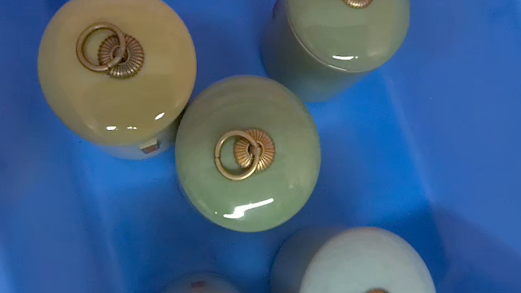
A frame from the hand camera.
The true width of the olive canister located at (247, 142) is 8 cm.
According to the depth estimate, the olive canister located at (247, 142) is 21 cm from the camera.
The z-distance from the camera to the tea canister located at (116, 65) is 20 cm.
